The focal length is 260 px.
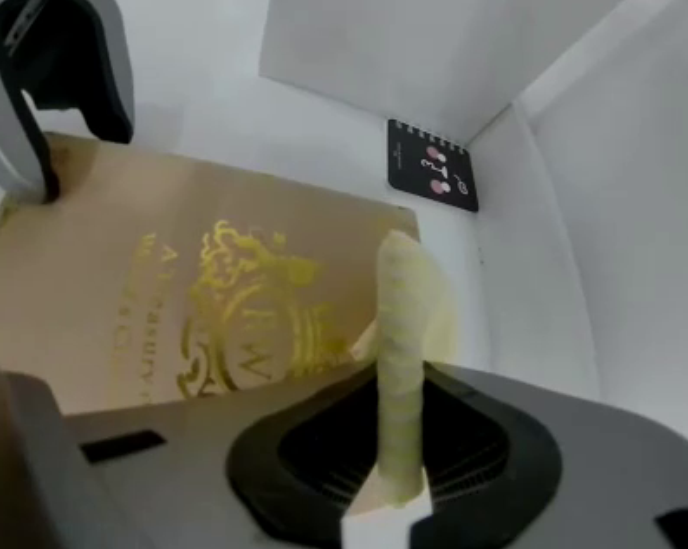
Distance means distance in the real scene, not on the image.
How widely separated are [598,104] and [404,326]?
0.237 meters

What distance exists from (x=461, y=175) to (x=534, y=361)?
0.592ft

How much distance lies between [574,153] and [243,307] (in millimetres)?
253

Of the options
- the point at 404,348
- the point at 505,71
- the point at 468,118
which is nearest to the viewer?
the point at 404,348

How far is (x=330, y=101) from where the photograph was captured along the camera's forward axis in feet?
0.690

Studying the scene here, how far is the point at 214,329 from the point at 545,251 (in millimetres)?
211

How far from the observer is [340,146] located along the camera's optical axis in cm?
19.9

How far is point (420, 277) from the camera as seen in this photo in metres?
0.096

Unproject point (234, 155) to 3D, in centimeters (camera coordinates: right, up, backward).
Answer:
(-8.0, 8.1, -17.2)

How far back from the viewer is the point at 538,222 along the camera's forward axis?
0.539ft

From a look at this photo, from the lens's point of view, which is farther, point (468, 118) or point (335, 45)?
point (468, 118)

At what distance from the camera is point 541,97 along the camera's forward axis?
0.163 m

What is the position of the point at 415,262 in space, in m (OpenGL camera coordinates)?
(0.027, 0.004, -0.096)

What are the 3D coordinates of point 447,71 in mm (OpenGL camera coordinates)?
(80, 170, -166)

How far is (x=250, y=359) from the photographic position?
104 mm

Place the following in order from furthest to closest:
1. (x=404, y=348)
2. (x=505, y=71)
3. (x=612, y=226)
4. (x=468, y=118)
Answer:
(x=468, y=118)
(x=505, y=71)
(x=612, y=226)
(x=404, y=348)

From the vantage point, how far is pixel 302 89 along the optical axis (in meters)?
0.205

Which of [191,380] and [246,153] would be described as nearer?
[191,380]

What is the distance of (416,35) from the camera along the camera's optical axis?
14.2cm

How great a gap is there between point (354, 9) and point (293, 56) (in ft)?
0.210

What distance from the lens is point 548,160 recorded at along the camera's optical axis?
166mm

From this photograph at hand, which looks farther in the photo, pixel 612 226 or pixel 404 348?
pixel 612 226

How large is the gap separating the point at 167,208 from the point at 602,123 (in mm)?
290
